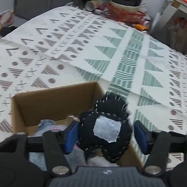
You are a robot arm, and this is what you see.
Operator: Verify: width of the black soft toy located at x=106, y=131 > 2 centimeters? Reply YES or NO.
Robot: YES
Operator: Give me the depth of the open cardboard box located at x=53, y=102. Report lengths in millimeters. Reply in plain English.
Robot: The distance between the lens and the open cardboard box located at x=53, y=102 is 264 millimeters.
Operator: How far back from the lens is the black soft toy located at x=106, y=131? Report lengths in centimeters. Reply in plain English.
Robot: In this image, the depth of the black soft toy located at x=106, y=131 is roughly 13.1 centimeters.
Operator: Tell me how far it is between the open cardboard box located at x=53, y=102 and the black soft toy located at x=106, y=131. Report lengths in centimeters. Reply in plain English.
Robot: Taking depth into account, the open cardboard box located at x=53, y=102 and the black soft toy located at x=106, y=131 are 16.3 centimeters apart.
